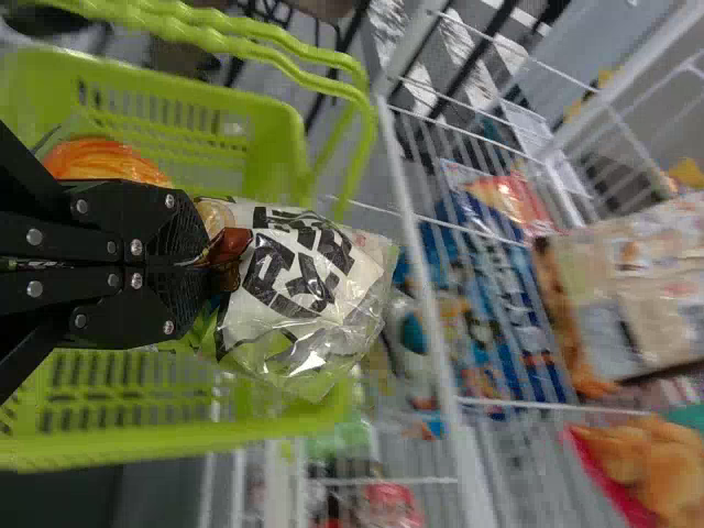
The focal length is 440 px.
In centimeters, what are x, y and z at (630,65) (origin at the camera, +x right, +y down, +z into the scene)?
(30.7, -22.0, 48.0)

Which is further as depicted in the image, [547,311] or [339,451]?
[339,451]

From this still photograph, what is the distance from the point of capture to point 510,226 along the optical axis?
0.488 metres

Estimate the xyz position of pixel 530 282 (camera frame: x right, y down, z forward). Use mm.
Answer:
(182, 22, 454)

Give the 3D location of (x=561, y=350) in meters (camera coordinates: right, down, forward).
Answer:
(0.170, 0.074, 0.359)

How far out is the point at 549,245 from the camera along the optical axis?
1.327 ft

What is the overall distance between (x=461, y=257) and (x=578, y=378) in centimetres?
19.4

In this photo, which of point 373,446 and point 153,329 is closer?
point 153,329

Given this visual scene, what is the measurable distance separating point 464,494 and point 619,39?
225.5 cm

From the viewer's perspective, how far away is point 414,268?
33.0cm

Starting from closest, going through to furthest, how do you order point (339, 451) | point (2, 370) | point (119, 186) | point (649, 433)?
point (2, 370), point (119, 186), point (649, 433), point (339, 451)

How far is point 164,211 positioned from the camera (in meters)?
0.141

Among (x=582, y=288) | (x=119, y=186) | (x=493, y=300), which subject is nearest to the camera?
(x=119, y=186)

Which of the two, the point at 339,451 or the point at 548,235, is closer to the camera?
the point at 548,235

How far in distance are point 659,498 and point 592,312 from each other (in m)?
0.132

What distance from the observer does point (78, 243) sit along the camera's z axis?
0.105 m

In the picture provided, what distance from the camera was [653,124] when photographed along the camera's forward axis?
62.30 inches

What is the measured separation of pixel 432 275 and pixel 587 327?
0.204 meters

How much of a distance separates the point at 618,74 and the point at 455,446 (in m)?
0.468

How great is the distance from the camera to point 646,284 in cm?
32.8

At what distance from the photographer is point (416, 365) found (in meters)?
0.493

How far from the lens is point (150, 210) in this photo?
134 millimetres

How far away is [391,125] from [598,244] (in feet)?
0.730
